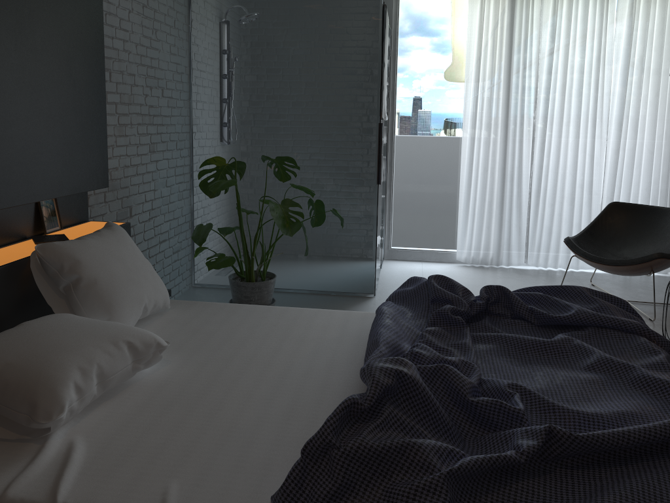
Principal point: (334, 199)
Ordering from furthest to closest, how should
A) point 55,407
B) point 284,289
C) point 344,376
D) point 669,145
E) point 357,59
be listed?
point 669,145 → point 284,289 → point 357,59 → point 344,376 → point 55,407

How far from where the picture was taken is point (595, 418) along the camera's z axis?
1.48m

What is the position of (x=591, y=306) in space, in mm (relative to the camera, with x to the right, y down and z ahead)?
(954, 395, 2152)

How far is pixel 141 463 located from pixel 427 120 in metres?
4.31

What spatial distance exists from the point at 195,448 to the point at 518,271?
412cm

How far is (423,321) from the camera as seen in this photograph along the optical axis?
7.05ft

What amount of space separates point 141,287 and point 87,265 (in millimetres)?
242

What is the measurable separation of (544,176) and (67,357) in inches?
173

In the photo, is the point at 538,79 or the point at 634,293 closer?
the point at 634,293

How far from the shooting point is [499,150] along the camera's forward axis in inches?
202

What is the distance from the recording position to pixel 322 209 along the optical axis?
12.7 ft

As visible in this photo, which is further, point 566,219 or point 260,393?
point 566,219

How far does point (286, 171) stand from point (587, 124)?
2667mm

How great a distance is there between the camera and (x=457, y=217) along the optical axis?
5351 mm

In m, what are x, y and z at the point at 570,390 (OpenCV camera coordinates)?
(0.67, 0.54, 1.64)

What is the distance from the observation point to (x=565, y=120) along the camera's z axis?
197 inches

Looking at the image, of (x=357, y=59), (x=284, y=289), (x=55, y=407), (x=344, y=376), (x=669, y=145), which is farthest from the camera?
(x=669, y=145)

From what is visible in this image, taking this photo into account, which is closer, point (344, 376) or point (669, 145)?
point (344, 376)

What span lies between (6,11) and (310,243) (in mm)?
2619

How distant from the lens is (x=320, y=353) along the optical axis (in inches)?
82.6

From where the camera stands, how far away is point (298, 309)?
8.47 feet

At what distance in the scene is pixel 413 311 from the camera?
88.3 inches

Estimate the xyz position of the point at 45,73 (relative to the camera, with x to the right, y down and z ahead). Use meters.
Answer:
(-1.15, -0.50, 2.29)
